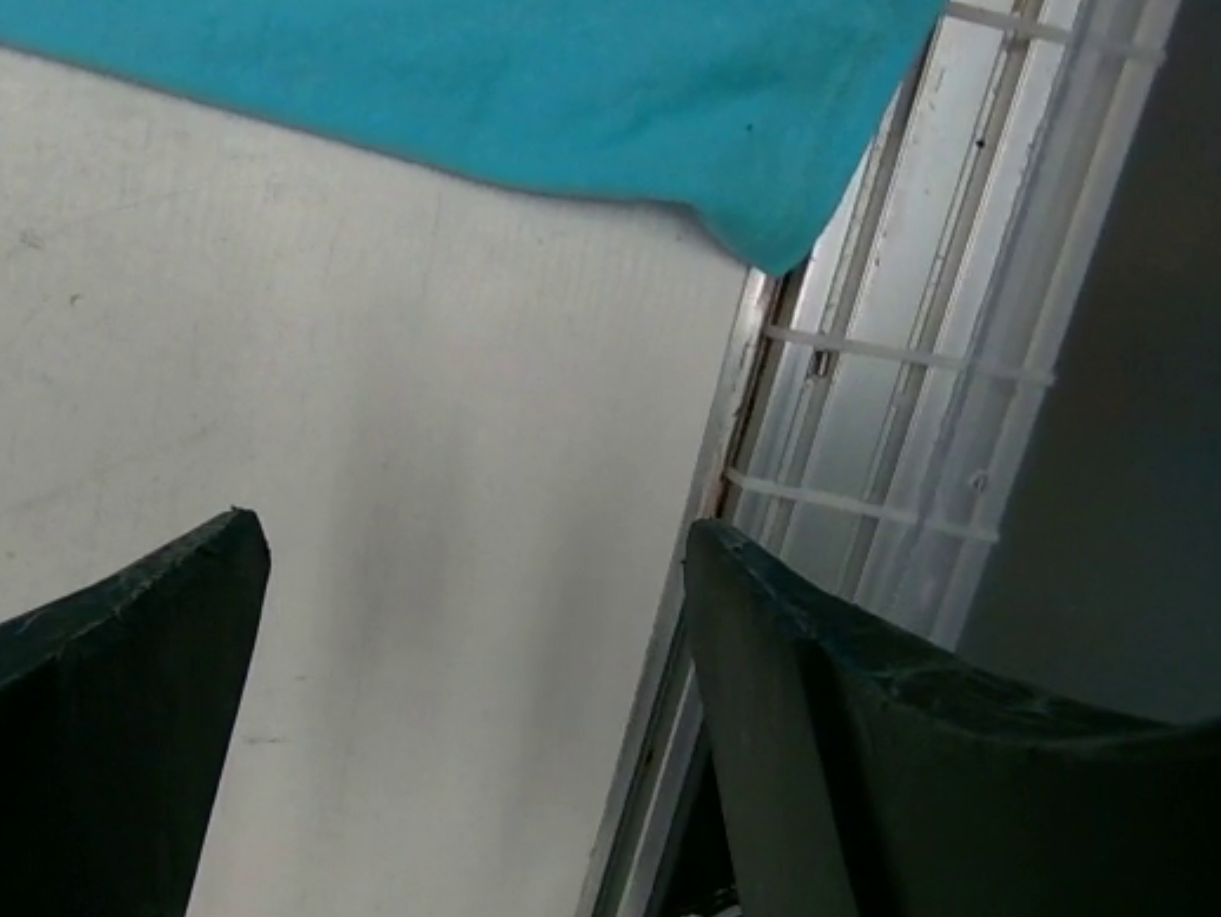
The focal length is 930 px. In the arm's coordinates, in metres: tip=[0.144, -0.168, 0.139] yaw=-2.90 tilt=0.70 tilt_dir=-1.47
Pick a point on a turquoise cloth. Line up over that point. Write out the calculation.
Turquoise cloth: at (670, 31)
Where the gripper would land: (440, 408)
Offset right in the image ≈ 0.063 m
Offset up in the image ≈ 0.104 m
Image right, in the arm's axes = (cos(yaw), sin(yaw)) = (cos(-2.90), sin(-2.90)) = (-0.971, -0.239)
Image up, in the arm's axes = (-sin(yaw), cos(yaw)) = (0.239, -0.971)
Move = offset right · image right + offset up · image up = 0.063 · (-0.971, -0.239) + 0.104 · (0.239, -0.971) = (-0.036, -0.116) m
Target = tip + move = (0.144, -0.168) + (-0.036, -0.116) = (0.108, -0.284) m
Distance to move = √((-0.036)² + (-0.116)²) = 0.121 m
Lined up already (within 0.02 m)? 0.121 ≥ 0.02, so no
